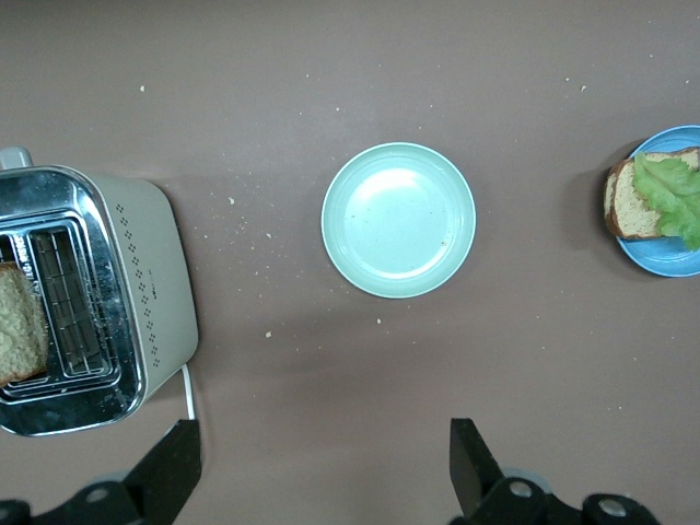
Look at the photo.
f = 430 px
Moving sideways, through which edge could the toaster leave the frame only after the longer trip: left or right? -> right
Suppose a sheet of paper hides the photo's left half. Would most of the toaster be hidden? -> yes
